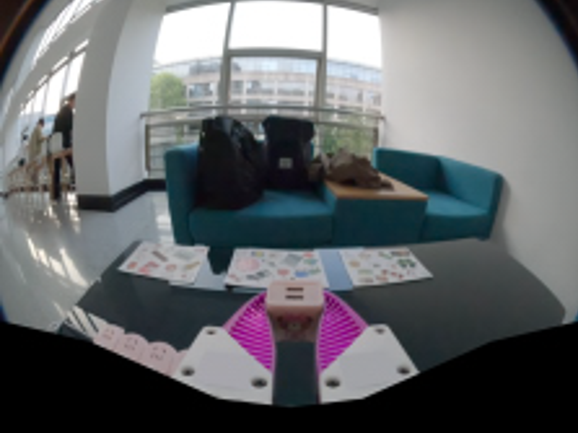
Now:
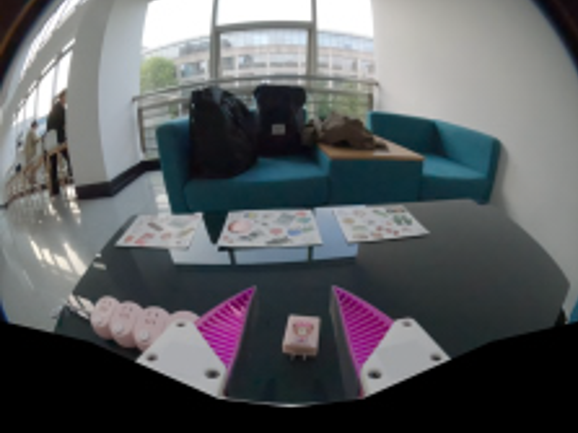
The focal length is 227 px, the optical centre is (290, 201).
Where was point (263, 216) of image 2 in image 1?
[269, 255]
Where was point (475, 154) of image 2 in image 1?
[478, 190]
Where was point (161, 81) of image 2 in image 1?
[170, 99]
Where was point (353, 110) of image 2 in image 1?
[357, 142]
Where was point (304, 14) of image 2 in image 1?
[314, 43]
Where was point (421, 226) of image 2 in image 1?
[425, 270]
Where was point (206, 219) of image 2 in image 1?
[210, 252]
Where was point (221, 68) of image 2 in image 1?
[230, 92]
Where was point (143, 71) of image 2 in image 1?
[153, 86]
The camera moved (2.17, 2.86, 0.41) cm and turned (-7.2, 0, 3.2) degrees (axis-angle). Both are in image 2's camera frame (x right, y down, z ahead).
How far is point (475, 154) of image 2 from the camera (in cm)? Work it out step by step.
Match in image 1: (478, 190)
Lens distortion: too large to triangulate
Estimated depth ≈ 105.4 cm
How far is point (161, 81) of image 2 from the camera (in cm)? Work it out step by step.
Match in image 1: (170, 99)
Lens distortion: too large to triangulate
Estimated depth ≈ 242.3 cm
